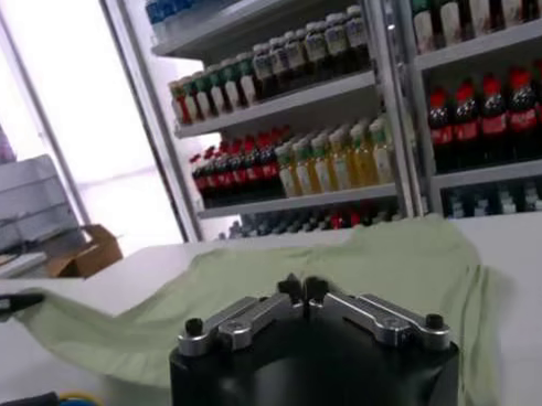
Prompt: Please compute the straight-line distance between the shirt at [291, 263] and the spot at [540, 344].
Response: Measured in 3D, the distance from the shirt at [291, 263] to the spot at [540, 344] is 0.38 metres.

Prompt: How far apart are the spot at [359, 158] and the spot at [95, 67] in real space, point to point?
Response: Between the spot at [359, 158] and the spot at [95, 67], the distance is 2.19 metres.

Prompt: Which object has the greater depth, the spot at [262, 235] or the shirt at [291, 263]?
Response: Seen from the camera, of the spot at [262, 235] and the shirt at [291, 263] the further one is the spot at [262, 235].

